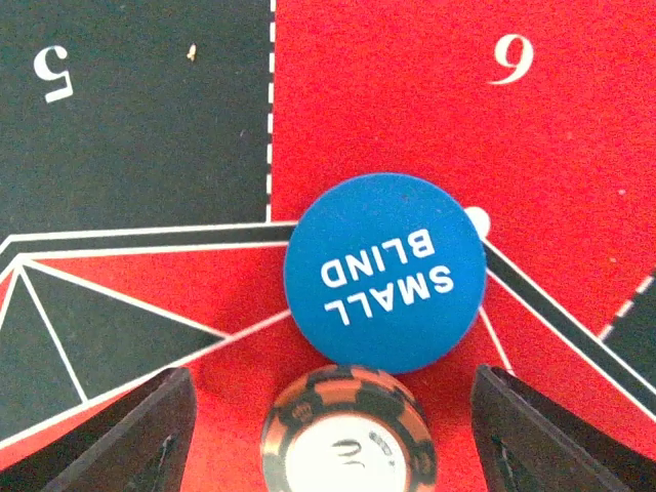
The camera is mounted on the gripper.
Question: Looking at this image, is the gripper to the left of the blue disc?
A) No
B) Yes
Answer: B

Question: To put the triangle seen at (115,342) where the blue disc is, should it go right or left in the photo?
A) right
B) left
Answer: A

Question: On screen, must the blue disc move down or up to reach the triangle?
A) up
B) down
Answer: B

